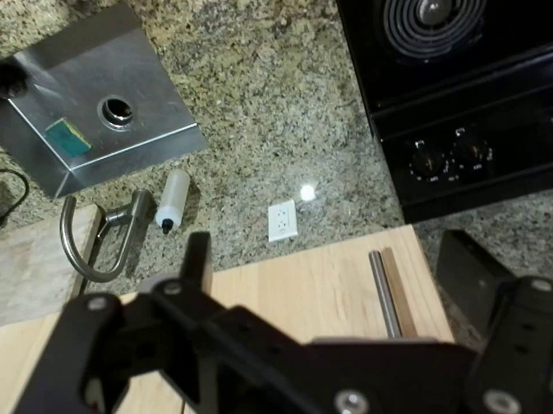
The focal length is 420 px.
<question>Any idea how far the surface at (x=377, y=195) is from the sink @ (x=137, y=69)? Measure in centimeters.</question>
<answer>Approximately 70.9 centimeters.</answer>
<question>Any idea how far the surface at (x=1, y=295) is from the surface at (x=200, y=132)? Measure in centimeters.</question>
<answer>Approximately 70.1 centimeters.</answer>
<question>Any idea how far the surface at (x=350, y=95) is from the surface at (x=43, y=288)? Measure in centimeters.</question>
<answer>Approximately 91.0 centimeters.</answer>
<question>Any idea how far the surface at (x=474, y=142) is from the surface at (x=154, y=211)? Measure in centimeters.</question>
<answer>Approximately 82.6 centimeters.</answer>
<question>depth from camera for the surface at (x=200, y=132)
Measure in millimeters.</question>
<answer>1186 millimeters or so.</answer>
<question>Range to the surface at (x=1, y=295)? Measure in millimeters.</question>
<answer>The camera is 1099 millimeters from the surface at (x=1, y=295).</answer>
